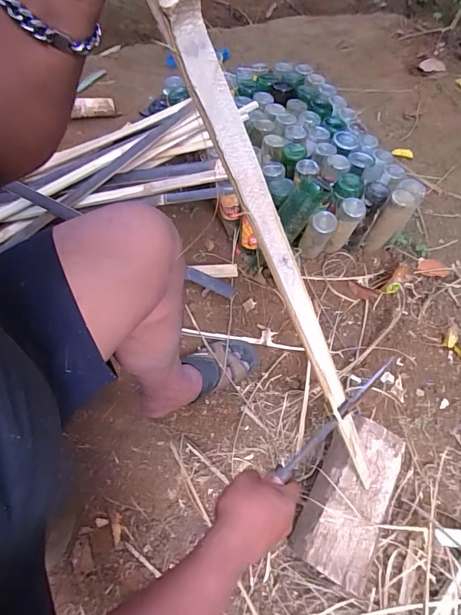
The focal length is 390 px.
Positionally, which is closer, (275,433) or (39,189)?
(275,433)

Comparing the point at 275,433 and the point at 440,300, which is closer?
the point at 275,433

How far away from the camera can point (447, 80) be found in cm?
169.0

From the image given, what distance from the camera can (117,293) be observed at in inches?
18.67

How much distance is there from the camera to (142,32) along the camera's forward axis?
200.5 cm

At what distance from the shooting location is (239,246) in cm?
103.9

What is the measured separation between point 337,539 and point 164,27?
0.706 metres

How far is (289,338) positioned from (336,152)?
50.7cm

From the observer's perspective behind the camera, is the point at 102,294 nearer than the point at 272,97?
Yes

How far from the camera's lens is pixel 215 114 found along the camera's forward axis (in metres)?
0.276

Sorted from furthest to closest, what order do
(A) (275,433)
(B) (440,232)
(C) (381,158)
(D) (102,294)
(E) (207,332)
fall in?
(B) (440,232), (C) (381,158), (E) (207,332), (A) (275,433), (D) (102,294)

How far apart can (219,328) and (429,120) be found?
1.217 metres

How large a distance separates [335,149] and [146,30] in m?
1.544

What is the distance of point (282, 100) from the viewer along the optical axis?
3.700 ft

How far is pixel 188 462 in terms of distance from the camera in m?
0.806

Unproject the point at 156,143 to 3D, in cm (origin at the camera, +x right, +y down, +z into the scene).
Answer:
(-19.1, -42.2, 101.6)

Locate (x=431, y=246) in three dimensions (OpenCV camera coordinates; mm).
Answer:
(576, -174, 1132)

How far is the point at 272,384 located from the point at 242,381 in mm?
66

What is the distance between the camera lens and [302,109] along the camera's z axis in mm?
1100

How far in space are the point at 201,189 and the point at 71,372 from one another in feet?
1.917

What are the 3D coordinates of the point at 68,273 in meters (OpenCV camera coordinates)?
(-0.189, -0.040, 0.461)

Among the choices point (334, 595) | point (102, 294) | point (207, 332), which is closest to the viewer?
point (102, 294)

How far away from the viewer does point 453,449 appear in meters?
0.835
